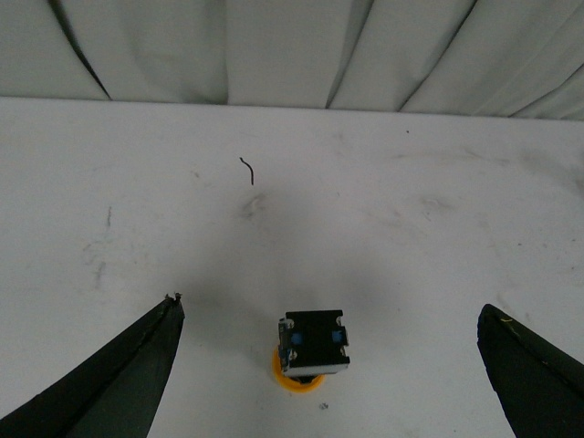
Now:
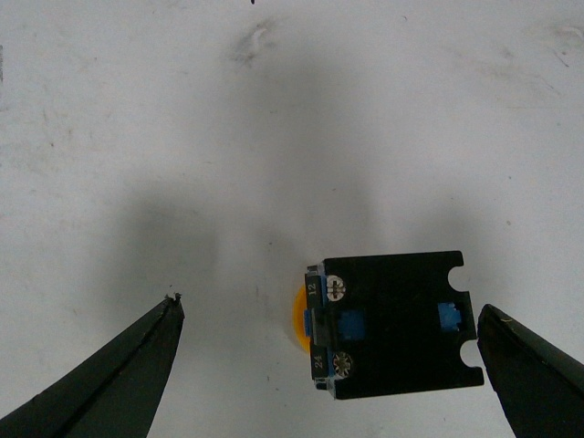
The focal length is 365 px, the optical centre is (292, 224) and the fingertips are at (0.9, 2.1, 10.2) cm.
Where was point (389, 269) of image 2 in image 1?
[312, 316]
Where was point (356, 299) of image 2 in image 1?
[298, 328]
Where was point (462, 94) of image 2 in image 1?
[370, 236]
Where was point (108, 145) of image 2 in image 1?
[167, 263]
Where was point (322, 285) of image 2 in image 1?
[285, 325]
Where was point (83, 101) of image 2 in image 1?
[154, 238]
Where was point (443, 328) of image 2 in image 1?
[334, 340]
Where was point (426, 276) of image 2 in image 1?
[327, 319]
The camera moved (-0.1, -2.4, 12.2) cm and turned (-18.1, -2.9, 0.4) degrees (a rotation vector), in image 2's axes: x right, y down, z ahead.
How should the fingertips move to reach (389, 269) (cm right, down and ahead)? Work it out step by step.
Match in image 1: (312, 316)
Lens distortion: small
Without the rotation = (312, 316) rotated by (18.1, 2.9, -0.4) degrees = (330, 199)
Parallax in y = 199 - 269 = -70 px
Pixels from centre = 199 - 224 = -25 px
Depth = (focal length * move down - pixels from centre * move ahead) / parallax = (365 * (-2.4) - (-25) * 12.2) / (-70) = (-876 - (-305)) / (-70) = -571 / (-70) = 8.2 cm
Right of the camera = (x - centre x) * depth / focal length = (389 - 292) * 8.2 / 365 = 2.2 cm
Down from the camera = (y - centre y) * depth / focal length = (269 - 224) * 8.2 / 365 = 1.0 cm
From the fingertips = (right, down, depth) - fingertips = (2.2, 1.0, 8.2) - (0.9, 2.1, 10.2) = (1.3, -1.1, -2.0) cm
Would the fingertips close on that exact spot? no
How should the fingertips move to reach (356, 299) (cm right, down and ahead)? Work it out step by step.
Match in image 1: (298, 328)
Lens distortion: small
Without the rotation = (298, 328) rotated by (18.1, 2.9, -0.4) degrees = (316, 210)
Parallax in y = 210 - 299 = -89 px
Pixels from centre = 210 - 224 = -14 px
Depth = (focal length * move down - pixels from centre * move ahead) / parallax = (365 * (-2.4) - (-14) * 12.2) / (-89) = (-876 - (-170.8)) / (-89) = -705.2 / (-89) = 7.9 cm
Right of the camera = (x - centre x) * depth / focal length = (356 - 292) * 7.9 / 365 = 1.4 cm
Down from the camera = (y - centre y) * depth / focal length = (299 - 224) * 7.9 / 365 = 1.6 cm
From the fingertips = (right, down, depth) - fingertips = (1.4, 1.6, 7.9) - (0.9, 2.1, 10.2) = (0.5, -0.5, -2.3) cm
Would the fingertips close on that exact spot? maybe
